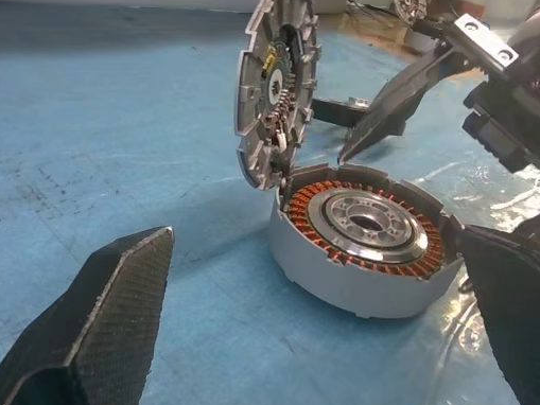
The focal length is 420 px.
[INFO] the housing at column 360, row 247 range from camera (mm): 182
[INFO] the lid at column 275, row 76 depth estimate (mm): 170
[INFO] 3D distance between the housing at column 360, row 247 and the lid at column 275, row 76 (mm): 81
[INFO] closest between point column 230, row 296 and point column 422, row 6: point column 230, row 296
[INFO] point column 120, row 286 distance from lens (mm): 73
[INFO] point column 519, row 262 camera distance (mm): 78
[INFO] foreground pick, point column 306, row 119 vs point column 535, row 320: point column 535, row 320
